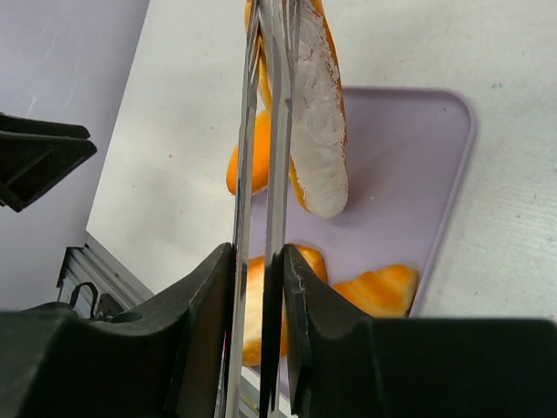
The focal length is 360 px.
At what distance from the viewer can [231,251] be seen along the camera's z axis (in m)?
0.140

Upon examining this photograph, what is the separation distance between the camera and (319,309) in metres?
0.081

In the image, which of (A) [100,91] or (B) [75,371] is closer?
(B) [75,371]

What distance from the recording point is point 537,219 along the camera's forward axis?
0.809ft

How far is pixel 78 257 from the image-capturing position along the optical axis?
2.545ft

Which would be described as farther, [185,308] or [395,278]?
[395,278]

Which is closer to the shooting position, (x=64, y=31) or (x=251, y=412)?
(x=251, y=412)

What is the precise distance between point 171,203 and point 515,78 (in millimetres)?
452

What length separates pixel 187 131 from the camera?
0.553 m

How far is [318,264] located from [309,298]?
0.255 meters

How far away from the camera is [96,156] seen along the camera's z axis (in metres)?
0.772

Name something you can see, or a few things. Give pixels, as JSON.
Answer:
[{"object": "loaf", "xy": [320, 144]}]

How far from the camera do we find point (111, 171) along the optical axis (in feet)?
2.363

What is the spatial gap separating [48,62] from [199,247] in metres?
0.502

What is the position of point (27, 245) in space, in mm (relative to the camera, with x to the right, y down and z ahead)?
(-520, 76, 726)

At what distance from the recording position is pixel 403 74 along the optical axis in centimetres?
33.0

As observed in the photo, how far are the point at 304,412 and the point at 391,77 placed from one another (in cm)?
32.6

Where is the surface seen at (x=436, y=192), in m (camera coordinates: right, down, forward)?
(0.128, -0.013, 0.291)
